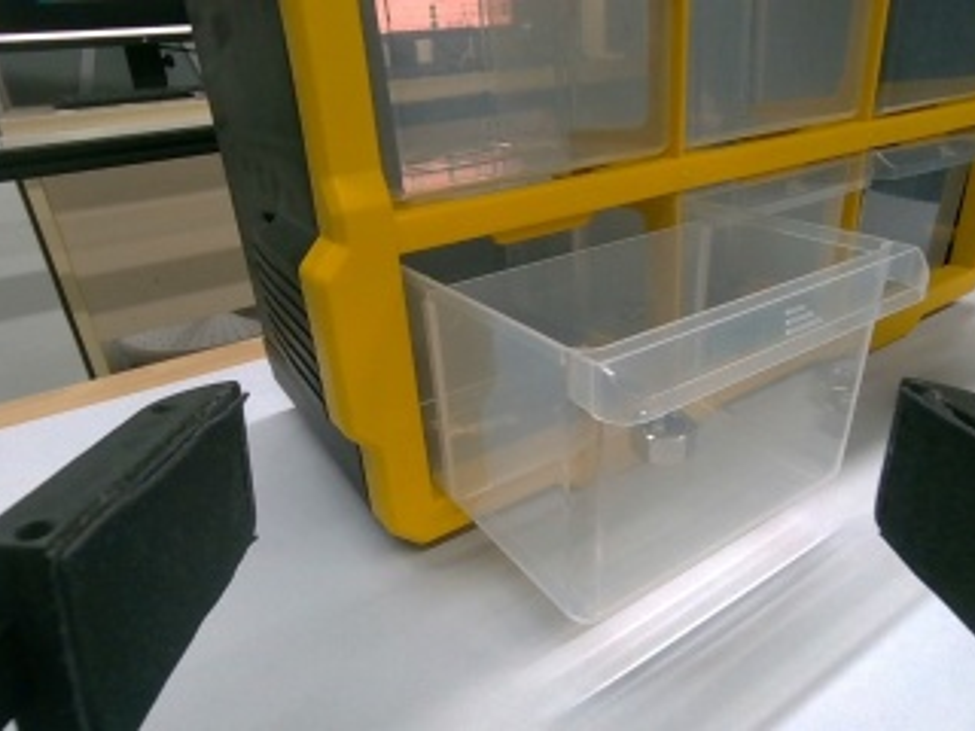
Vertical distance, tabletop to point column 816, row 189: 4 inches
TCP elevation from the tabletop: 4 inches
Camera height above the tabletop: 6 inches
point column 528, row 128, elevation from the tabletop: 5 inches
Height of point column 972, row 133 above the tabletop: 4 inches
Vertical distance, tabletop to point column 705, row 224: 4 inches
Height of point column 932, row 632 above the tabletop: 0 inches
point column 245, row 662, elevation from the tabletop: 0 inches
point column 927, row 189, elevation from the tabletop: 3 inches
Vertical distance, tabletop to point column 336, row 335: 4 inches
